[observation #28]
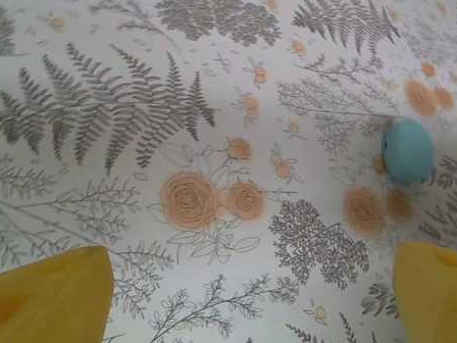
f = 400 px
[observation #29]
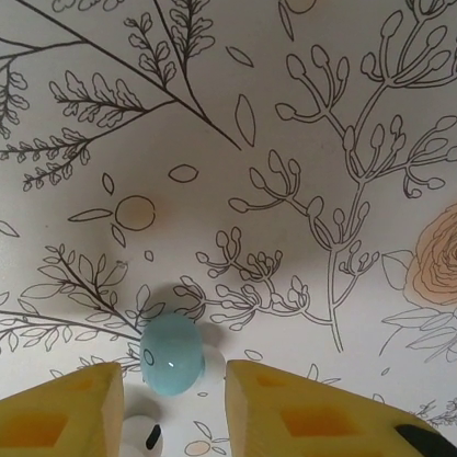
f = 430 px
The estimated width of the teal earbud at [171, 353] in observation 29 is 1.6 cm.
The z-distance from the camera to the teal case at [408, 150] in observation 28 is 34.7 cm.
